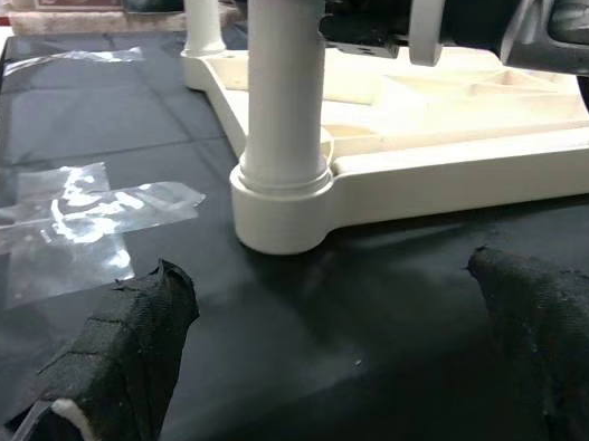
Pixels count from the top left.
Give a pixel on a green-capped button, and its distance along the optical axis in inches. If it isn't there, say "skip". skip
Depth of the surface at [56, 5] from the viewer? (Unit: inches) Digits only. 40.8
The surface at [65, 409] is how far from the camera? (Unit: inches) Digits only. 2.3
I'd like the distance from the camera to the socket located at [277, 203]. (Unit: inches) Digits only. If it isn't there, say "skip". 9.0
